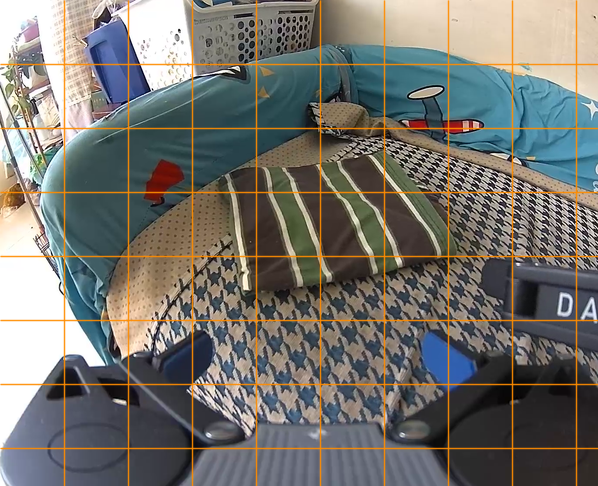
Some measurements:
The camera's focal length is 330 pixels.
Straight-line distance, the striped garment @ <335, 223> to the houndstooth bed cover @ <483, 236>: 0.196 m.
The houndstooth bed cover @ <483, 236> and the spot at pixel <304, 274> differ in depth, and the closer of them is the spot at pixel <304, 274>.
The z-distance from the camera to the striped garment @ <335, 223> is 0.353 m.
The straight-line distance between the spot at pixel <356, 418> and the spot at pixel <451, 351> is 0.150 m.
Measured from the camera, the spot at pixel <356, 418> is 0.220 m away.
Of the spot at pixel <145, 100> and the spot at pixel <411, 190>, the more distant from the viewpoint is the spot at pixel <411, 190>.
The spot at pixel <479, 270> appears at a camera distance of 0.327 m.
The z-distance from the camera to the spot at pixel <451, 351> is 0.105 m.
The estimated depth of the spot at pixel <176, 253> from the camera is 0.348 m.
